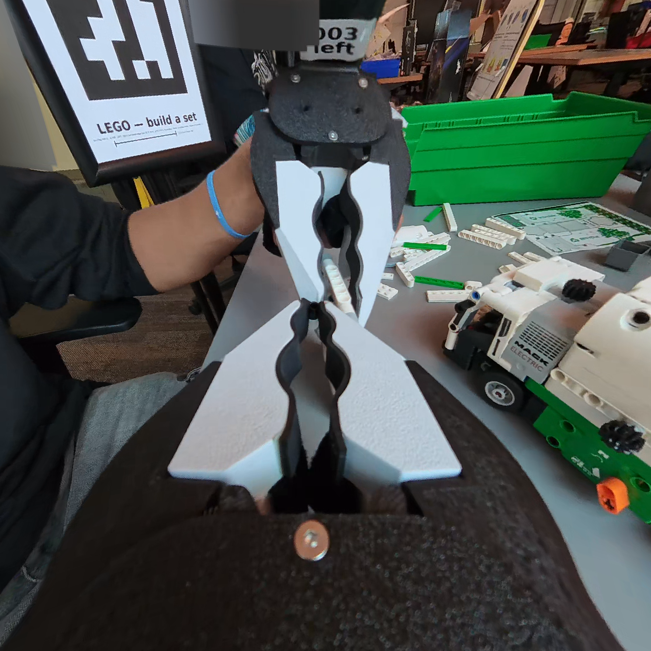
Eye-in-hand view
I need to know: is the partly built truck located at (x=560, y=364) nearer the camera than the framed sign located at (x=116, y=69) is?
yes
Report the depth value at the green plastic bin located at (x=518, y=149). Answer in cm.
40.5
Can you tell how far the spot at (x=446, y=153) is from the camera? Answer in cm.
41.1
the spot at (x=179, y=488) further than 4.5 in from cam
no
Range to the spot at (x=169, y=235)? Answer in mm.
333
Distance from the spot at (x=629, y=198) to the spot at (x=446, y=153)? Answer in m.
0.269
